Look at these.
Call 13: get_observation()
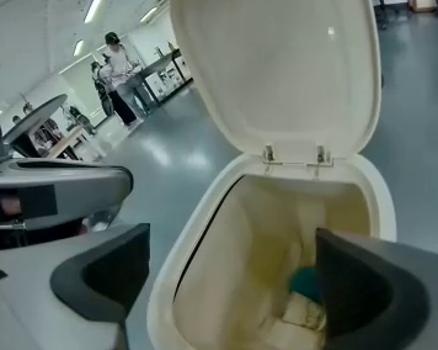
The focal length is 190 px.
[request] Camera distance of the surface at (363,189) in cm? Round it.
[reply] around 16 cm
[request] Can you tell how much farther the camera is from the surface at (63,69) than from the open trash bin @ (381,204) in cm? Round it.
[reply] around 467 cm
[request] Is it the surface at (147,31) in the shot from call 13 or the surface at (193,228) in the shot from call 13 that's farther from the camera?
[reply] the surface at (147,31) in the shot from call 13
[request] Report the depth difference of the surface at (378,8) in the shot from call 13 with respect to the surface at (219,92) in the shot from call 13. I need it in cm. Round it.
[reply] around 107 cm
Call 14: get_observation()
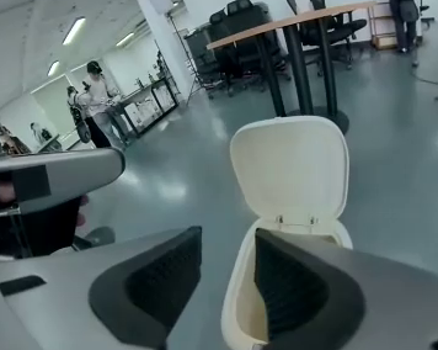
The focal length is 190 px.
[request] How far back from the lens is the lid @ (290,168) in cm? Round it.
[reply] around 29 cm
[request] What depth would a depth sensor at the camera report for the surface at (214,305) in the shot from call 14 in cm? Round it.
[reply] around 67 cm
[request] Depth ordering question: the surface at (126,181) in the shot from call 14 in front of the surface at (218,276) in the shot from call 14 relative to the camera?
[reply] no
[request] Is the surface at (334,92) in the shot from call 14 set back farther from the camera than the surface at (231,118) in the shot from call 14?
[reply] no
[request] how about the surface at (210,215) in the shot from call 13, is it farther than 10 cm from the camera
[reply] yes
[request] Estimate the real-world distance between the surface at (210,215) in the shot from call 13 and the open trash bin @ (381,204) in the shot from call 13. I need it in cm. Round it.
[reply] around 19 cm
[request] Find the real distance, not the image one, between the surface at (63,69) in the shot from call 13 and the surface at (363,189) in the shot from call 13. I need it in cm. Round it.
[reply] around 822 cm
